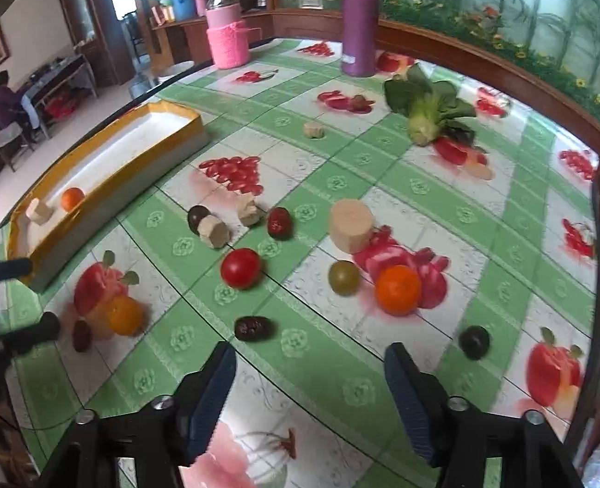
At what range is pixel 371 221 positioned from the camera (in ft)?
0.712

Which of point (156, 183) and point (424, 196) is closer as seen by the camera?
point (424, 196)

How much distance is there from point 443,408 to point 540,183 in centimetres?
39.2

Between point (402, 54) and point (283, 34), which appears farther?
point (283, 34)

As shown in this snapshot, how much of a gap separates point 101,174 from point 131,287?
0.735 ft

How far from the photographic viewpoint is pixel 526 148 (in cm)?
33.0

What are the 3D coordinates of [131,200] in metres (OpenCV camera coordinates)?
(-0.196, -0.055, 0.289)

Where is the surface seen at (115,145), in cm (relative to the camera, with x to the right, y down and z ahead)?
(-29.7, -16.8, 37.1)

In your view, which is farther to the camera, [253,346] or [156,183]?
[156,183]

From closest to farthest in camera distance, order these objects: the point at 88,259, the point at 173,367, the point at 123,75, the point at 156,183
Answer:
the point at 173,367
the point at 88,259
the point at 156,183
the point at 123,75

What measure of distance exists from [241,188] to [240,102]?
0.201 m

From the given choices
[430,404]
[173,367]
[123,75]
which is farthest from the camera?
[123,75]

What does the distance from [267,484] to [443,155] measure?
1.238 feet

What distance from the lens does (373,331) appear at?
0.639 feet

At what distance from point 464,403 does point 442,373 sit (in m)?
0.127

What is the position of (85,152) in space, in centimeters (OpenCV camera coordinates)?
(-33.8, -15.5, 33.9)

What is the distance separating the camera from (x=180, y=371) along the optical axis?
0.182 m

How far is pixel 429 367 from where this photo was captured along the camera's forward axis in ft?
0.578

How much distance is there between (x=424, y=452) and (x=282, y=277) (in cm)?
17.6

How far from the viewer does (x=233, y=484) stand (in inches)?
5.30

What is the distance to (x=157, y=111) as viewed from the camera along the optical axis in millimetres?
382

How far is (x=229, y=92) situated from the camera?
0.427 m

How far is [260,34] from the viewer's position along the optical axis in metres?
1.231
